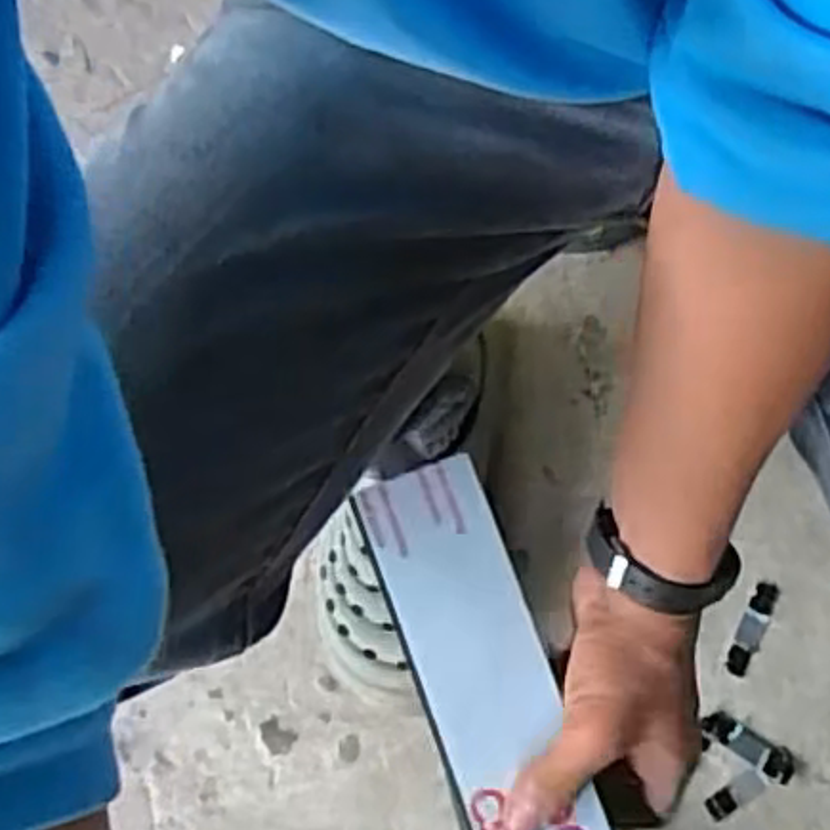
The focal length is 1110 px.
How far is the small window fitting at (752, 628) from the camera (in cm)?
76.9
